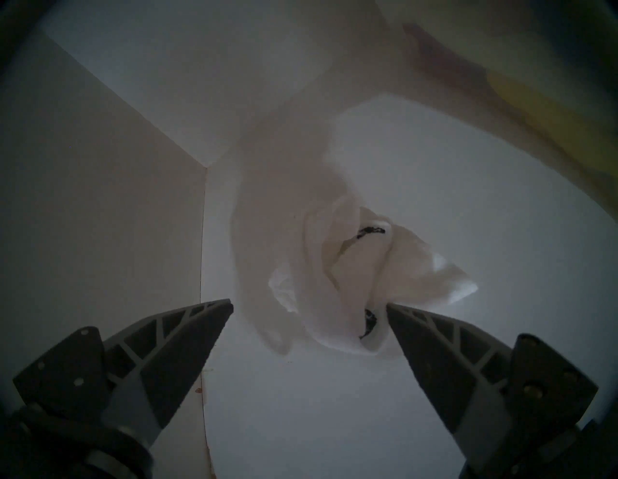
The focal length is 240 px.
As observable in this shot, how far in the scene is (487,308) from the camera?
120 mm

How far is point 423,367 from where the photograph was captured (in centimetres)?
7.7

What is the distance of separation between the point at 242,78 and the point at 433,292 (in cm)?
40.3

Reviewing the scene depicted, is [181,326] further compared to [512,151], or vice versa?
[512,151]

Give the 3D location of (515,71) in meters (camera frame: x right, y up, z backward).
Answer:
(0.141, 0.113, -0.120)

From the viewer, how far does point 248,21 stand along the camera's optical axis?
29.3cm

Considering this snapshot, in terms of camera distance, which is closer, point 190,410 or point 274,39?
point 190,410

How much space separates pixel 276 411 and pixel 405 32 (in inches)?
14.91

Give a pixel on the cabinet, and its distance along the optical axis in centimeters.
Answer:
(100, 217), 21.3 centimeters

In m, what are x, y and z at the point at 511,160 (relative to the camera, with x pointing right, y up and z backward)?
(0.147, 0.056, -0.146)

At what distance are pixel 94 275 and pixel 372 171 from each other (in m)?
0.272

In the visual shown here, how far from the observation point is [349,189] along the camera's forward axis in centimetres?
22.1

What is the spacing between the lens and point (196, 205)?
367mm

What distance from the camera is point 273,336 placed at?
0.191m

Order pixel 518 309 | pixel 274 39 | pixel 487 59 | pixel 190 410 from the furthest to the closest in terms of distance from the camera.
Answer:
pixel 274 39 > pixel 190 410 > pixel 487 59 > pixel 518 309

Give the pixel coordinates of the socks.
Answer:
(350, 274)

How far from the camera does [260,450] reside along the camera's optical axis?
0.147m

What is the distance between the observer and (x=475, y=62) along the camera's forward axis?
15.2 cm

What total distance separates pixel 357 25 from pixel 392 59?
117 millimetres
